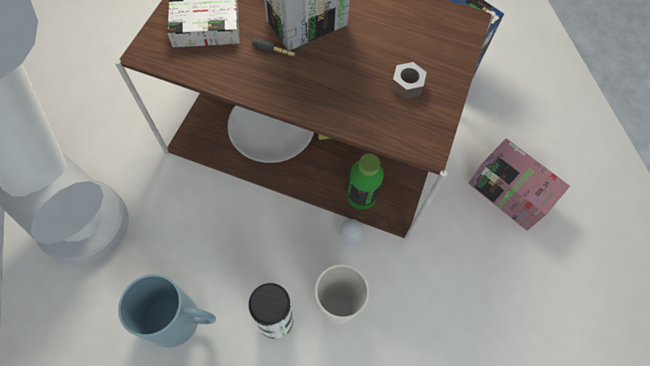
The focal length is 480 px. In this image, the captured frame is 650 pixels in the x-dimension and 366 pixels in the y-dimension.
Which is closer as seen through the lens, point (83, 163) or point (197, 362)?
point (197, 362)

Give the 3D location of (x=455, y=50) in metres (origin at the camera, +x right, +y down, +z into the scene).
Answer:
(0.176, -0.179, 0.651)

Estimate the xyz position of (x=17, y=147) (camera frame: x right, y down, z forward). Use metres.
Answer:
(-0.339, -0.039, 0.531)

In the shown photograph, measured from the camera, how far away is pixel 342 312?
0.731 metres

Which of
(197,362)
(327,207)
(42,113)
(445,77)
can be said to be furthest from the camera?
(327,207)

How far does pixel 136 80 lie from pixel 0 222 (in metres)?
0.982

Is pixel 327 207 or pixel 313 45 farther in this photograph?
pixel 327 207

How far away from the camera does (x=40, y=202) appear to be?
23.23 inches

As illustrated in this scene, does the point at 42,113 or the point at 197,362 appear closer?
the point at 42,113

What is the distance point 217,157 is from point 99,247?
23.3cm

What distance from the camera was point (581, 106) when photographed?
913 millimetres

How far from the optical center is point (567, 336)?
2.394 ft

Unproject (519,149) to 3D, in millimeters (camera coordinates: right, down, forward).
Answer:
(316, -55, 784)

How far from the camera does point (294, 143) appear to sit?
0.843 m

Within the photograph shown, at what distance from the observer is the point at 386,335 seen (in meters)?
0.722

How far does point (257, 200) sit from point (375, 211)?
19.8cm

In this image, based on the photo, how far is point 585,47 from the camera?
1.924m

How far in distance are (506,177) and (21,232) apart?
0.780 m

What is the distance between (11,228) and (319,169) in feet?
1.668

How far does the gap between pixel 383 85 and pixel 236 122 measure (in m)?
0.318

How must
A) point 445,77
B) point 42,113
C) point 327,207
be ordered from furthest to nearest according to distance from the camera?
1. point 327,207
2. point 445,77
3. point 42,113

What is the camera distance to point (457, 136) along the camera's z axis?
876mm

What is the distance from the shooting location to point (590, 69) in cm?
187.7
